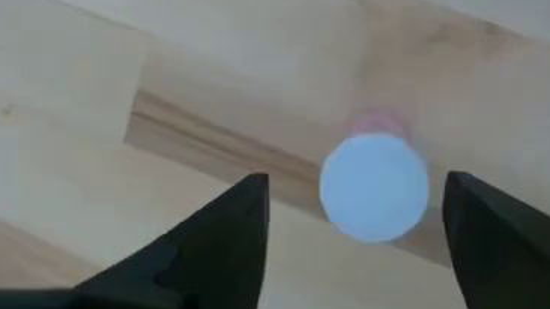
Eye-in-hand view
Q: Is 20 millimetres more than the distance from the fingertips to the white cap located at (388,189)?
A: yes
